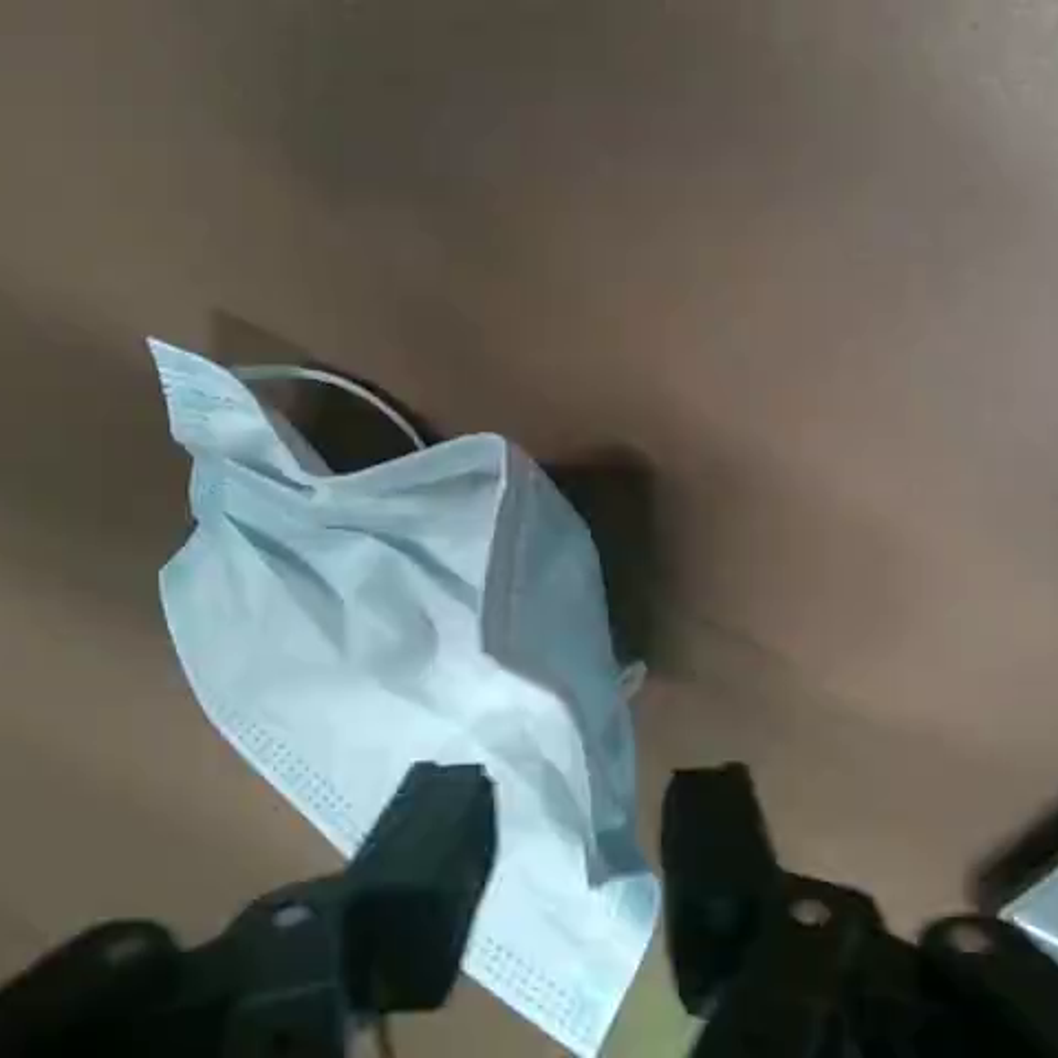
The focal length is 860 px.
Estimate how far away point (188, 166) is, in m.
0.17
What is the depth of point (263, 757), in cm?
21.7
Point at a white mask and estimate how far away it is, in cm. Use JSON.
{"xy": [393, 616], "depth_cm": 20.8}
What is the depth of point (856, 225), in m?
0.15
